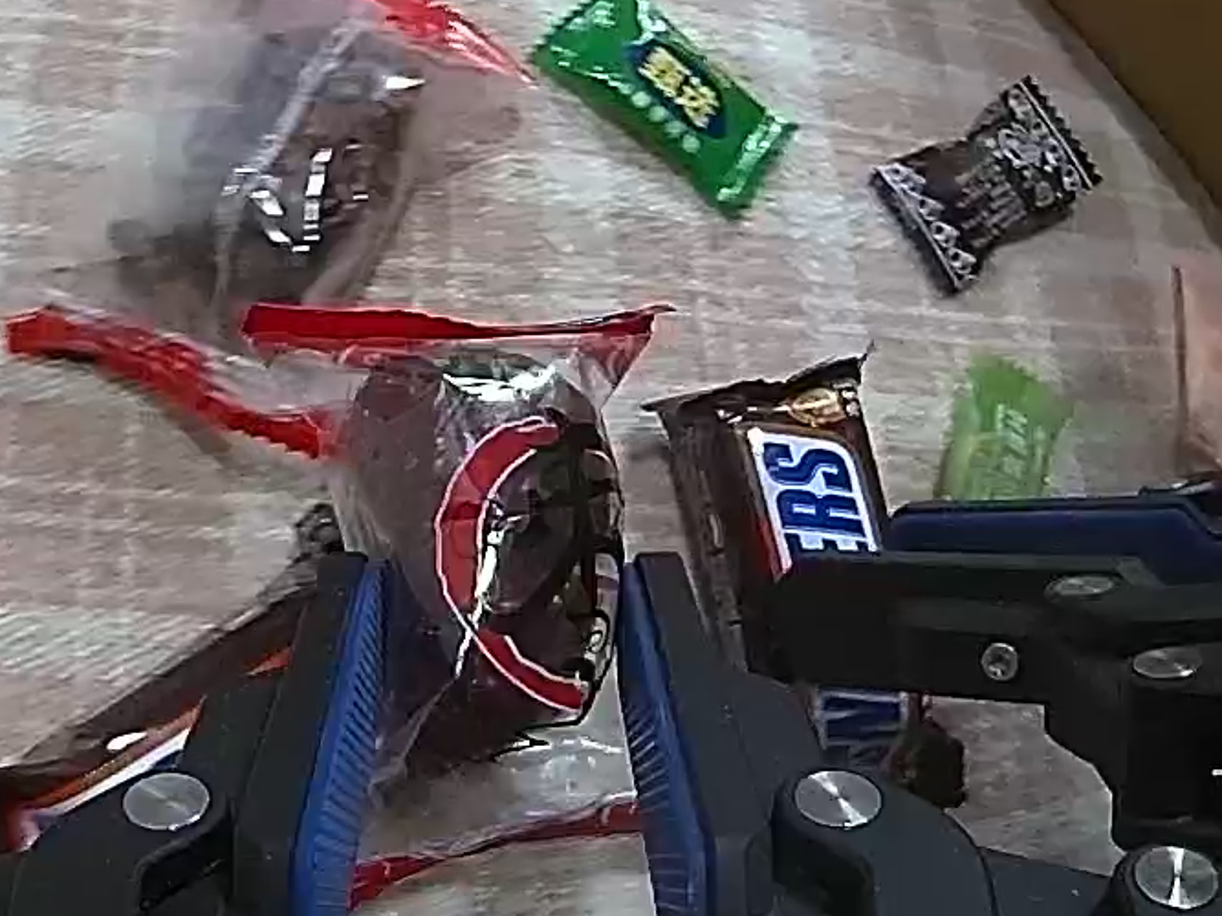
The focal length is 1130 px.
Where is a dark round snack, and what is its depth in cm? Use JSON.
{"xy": [477, 464], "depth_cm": 11.2}
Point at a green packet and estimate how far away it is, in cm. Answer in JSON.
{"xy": [609, 50], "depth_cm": 19.3}
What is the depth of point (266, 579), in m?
0.148
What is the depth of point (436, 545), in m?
0.107
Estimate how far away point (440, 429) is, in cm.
11.5
